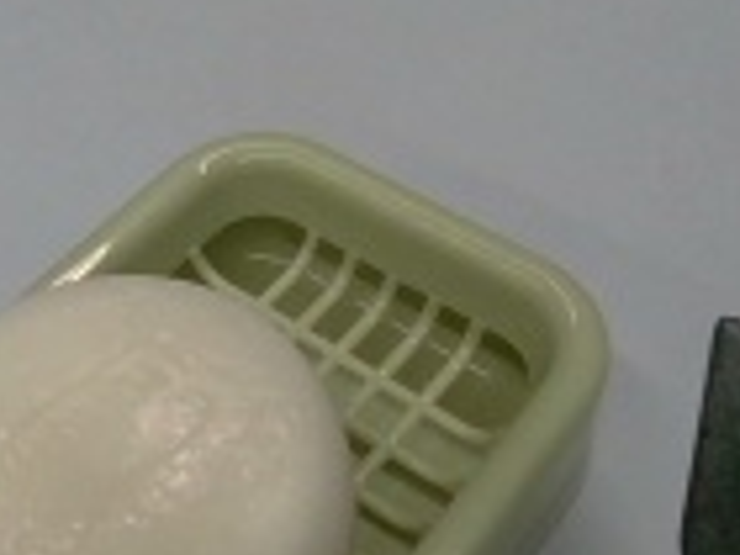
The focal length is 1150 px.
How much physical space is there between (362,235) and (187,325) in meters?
0.055

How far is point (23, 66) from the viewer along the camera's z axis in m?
0.272

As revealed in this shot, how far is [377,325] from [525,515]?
0.047m

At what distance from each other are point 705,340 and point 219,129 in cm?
11.2

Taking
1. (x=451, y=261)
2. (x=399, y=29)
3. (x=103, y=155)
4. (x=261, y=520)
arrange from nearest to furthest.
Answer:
1. (x=261, y=520)
2. (x=451, y=261)
3. (x=103, y=155)
4. (x=399, y=29)

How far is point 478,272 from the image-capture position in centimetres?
19.5

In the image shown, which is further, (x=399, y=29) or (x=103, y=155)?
(x=399, y=29)

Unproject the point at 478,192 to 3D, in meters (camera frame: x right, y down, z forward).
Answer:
(0.022, -0.017, 0.247)

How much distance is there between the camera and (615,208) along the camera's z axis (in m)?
0.245

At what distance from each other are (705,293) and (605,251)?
0.068ft

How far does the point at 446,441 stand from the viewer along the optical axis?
0.628 ft

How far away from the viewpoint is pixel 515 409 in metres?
0.195

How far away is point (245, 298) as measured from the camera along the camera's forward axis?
0.208 m

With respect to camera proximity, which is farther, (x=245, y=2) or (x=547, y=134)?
(x=245, y=2)

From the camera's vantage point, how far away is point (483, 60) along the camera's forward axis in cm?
27.3

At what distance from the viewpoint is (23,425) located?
14.8 cm

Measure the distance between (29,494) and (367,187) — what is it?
0.087m

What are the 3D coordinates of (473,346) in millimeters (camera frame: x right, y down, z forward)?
(17, 12, 199)

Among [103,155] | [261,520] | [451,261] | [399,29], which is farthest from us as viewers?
[399,29]

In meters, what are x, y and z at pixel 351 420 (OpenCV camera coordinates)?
(-0.003, 0.024, 0.192)

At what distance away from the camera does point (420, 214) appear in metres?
0.200

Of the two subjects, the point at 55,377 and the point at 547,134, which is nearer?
the point at 55,377
